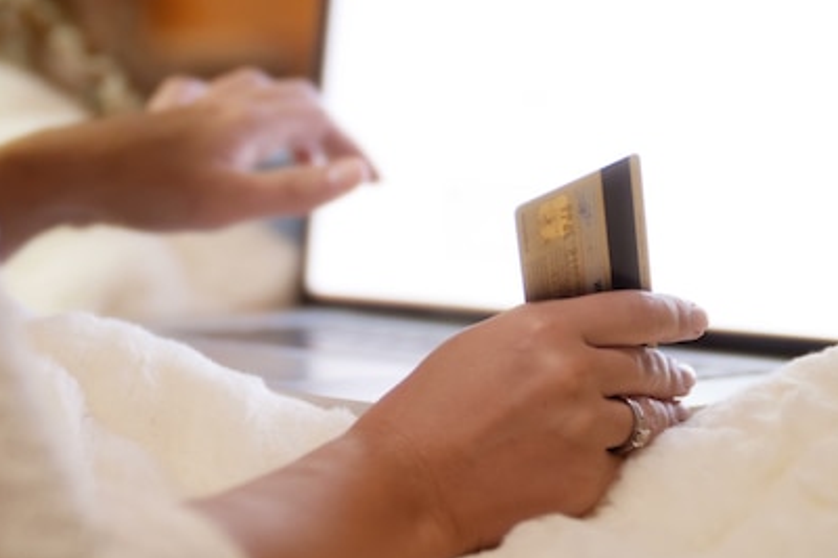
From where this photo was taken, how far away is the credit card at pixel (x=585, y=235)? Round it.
58 cm
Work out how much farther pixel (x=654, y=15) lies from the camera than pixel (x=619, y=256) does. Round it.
17 cm
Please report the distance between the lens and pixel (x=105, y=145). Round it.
80 cm
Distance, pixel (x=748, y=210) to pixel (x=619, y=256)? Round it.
15 cm
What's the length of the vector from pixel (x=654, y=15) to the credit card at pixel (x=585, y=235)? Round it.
21 cm
